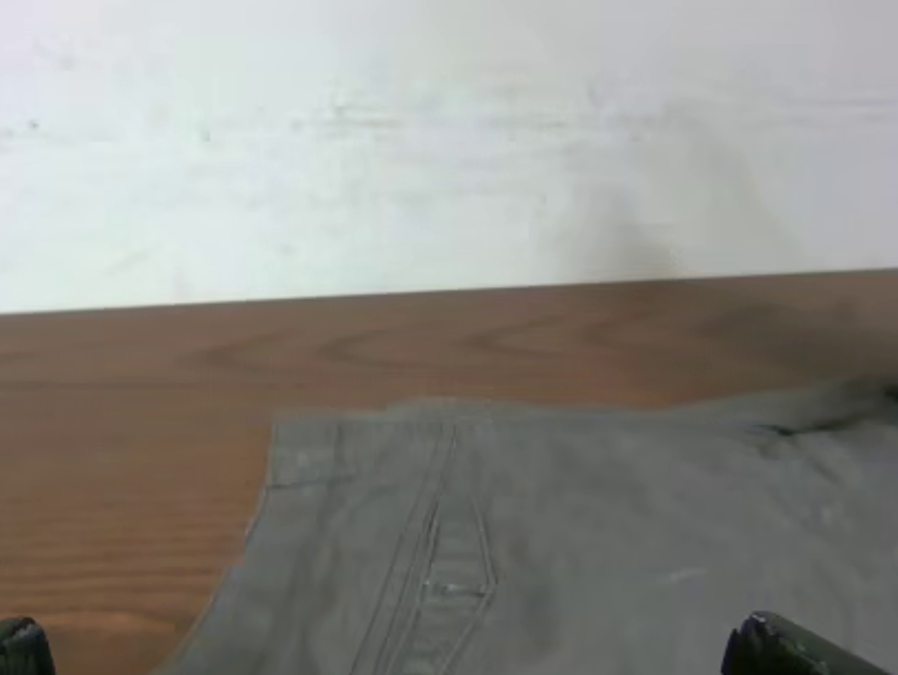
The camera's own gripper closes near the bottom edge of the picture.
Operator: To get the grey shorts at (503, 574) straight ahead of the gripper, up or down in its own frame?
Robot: Down
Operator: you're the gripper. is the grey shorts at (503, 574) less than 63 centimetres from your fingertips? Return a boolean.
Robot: True
